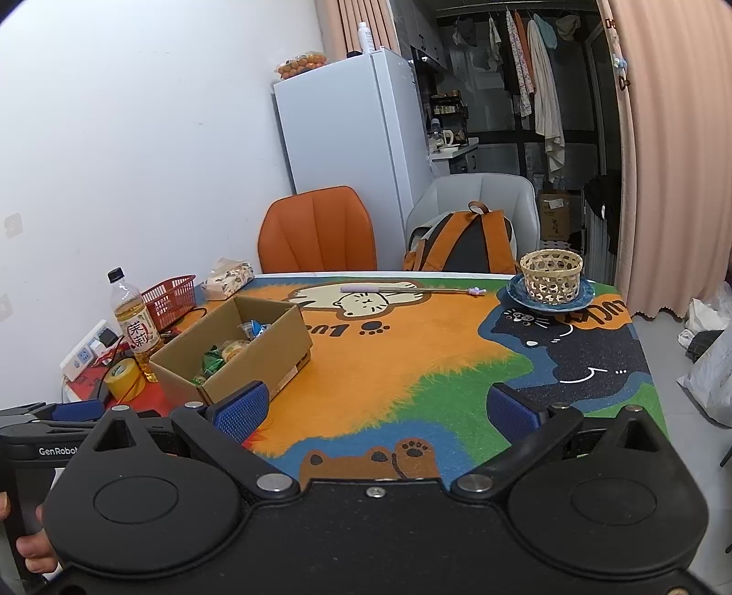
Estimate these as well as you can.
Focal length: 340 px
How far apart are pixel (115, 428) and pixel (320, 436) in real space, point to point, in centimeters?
35.3cm
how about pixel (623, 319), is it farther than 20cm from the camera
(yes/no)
yes
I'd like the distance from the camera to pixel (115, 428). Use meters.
0.069m
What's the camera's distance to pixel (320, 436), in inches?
15.6in
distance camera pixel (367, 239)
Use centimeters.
131.7cm
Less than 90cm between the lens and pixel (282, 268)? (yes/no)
no
